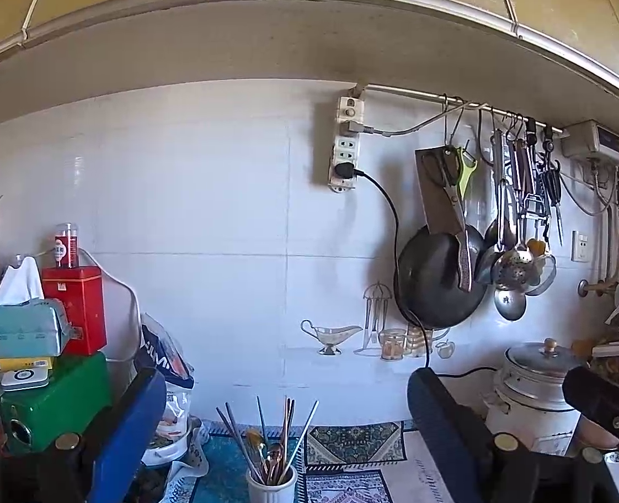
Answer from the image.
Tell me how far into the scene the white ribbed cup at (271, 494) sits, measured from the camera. Approximately 18.4in
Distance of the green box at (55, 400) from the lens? Approximately 16.8in
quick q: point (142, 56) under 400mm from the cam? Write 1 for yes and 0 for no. 0
